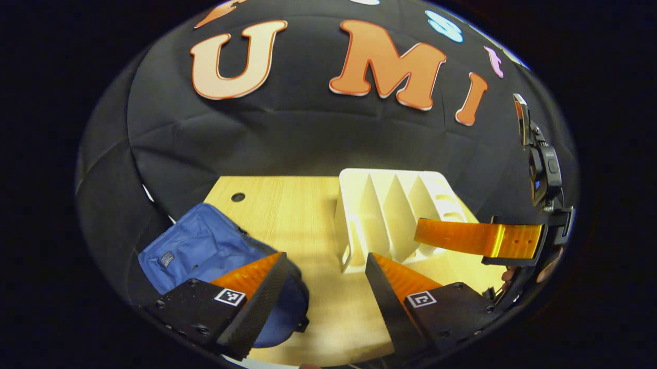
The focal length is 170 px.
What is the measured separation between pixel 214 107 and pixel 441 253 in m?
0.93

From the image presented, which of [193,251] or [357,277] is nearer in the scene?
[193,251]

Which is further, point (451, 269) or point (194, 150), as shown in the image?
point (194, 150)

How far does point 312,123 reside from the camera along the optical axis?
0.50 metres

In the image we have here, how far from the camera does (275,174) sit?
68.3 cm

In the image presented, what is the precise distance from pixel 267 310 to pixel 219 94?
1.928ft

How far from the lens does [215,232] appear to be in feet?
1.10

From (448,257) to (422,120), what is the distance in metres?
0.55

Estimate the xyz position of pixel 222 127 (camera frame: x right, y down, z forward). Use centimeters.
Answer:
(-37.1, -23.0, 47.3)

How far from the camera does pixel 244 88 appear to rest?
1.215 feet

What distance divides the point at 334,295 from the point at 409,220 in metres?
0.28

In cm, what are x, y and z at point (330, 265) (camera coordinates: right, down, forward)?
(0.7, 24.1, 39.5)

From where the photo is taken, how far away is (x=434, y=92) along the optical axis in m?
0.40

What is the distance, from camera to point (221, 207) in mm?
535

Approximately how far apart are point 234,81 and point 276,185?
47.4 centimetres

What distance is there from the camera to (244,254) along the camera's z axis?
0.33 meters

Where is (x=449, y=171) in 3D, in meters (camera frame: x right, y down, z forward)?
(0.638, -0.084, 0.718)

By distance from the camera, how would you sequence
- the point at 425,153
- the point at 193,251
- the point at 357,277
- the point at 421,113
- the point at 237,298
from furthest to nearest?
the point at 425,153, the point at 421,113, the point at 357,277, the point at 193,251, the point at 237,298

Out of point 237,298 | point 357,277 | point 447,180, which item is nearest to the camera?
point 237,298

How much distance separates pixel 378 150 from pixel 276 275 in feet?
1.95

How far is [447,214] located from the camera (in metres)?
0.39

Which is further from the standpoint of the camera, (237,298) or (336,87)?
(336,87)

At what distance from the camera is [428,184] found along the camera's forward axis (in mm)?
448
